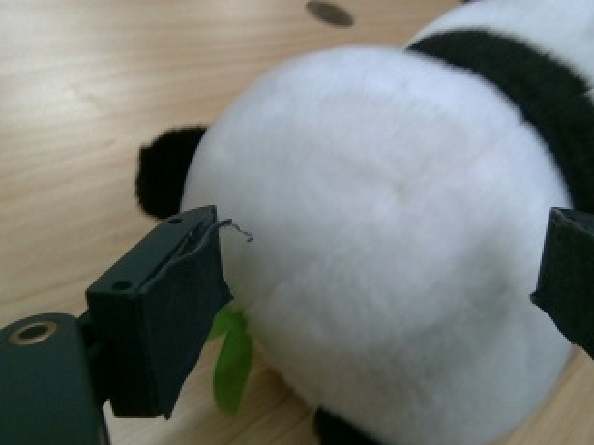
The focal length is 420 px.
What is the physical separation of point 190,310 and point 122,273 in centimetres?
1.6

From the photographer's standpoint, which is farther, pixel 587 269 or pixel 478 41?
pixel 478 41

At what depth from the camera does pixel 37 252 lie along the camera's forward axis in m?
0.18

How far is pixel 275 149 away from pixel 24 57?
0.21m

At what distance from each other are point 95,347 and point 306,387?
0.237ft

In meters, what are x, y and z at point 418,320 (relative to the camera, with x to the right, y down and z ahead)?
(0.032, 0.026, 0.107)

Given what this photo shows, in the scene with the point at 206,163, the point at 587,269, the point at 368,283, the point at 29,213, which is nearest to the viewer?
the point at 587,269

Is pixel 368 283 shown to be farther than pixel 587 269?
Yes

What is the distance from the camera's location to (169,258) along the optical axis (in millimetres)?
79

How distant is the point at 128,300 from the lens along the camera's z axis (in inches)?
2.65

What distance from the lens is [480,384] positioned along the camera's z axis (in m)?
0.11

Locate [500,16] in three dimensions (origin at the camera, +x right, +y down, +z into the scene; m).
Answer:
(0.079, -0.080, 0.155)

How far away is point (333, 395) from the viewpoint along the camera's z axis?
0.396 feet

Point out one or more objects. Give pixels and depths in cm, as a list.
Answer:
- green leaf [233,356]: 16.7 cm

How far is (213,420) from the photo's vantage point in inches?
6.08

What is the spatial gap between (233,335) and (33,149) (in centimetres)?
13.5

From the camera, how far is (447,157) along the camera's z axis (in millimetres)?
113

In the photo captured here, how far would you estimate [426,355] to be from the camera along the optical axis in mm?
109
